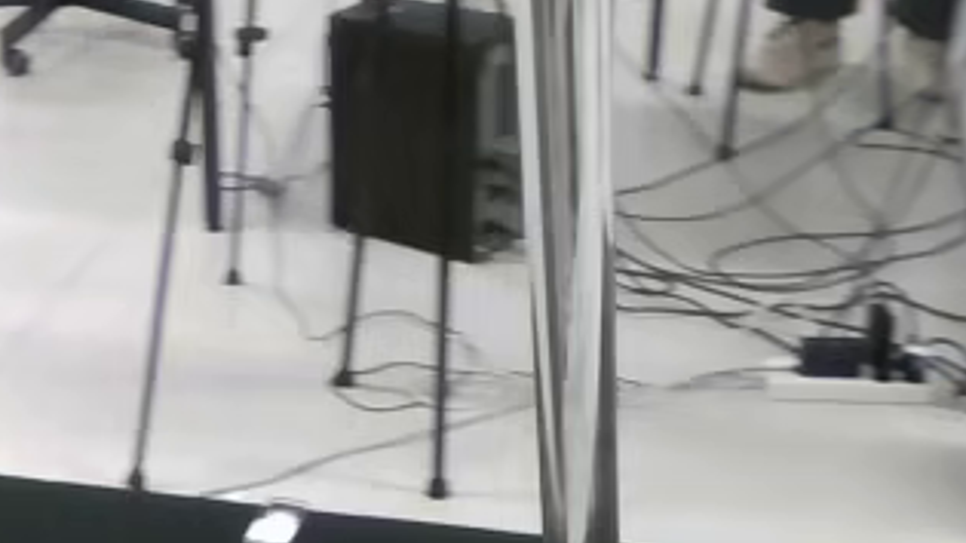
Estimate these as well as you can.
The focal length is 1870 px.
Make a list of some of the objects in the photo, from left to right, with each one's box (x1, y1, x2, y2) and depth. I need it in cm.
- black computer tower: [328, 0, 521, 261], 290.8 cm
- white shoe: [739, 18, 843, 92], 381.0 cm
- power strip: [767, 374, 938, 405], 264.8 cm
- white shoe: [895, 28, 948, 104], 384.0 cm

